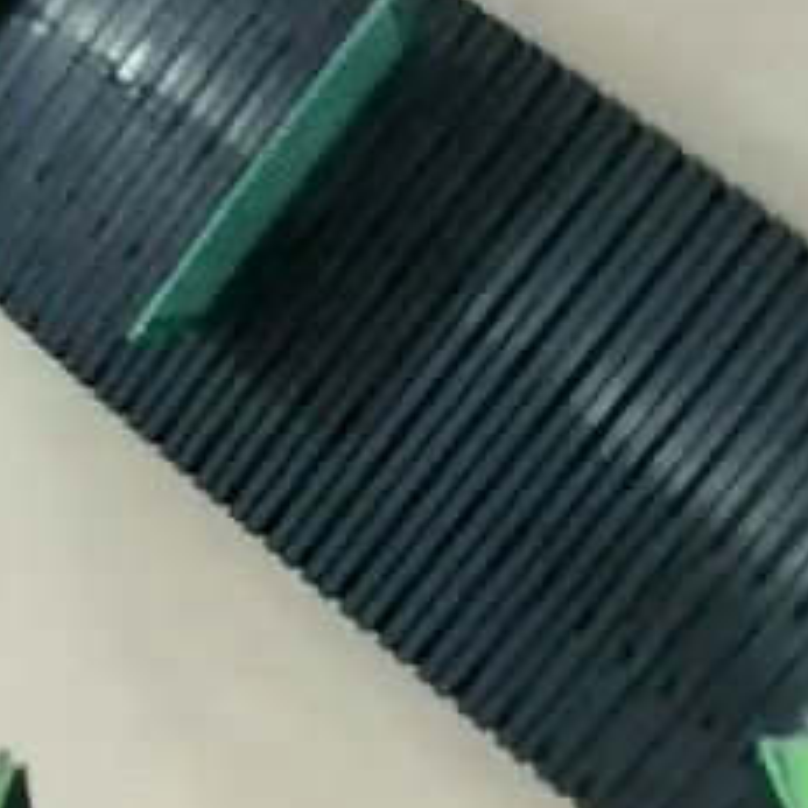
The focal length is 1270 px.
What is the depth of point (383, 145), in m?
0.393
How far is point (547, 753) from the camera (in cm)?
37.3
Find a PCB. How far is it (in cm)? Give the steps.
Pixel: (271, 162)
Edges: (155, 337), (407, 1)
Size in the image = sqrt((407 - 155)^2 + (337 - 1)^2) = 420 px
Actual size ≈ 12.4 cm
Distance from the camera = focal length * actual size / size in the image = 1270 * 12.4 / 420 = 37.5 cm
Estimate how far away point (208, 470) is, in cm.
40.1
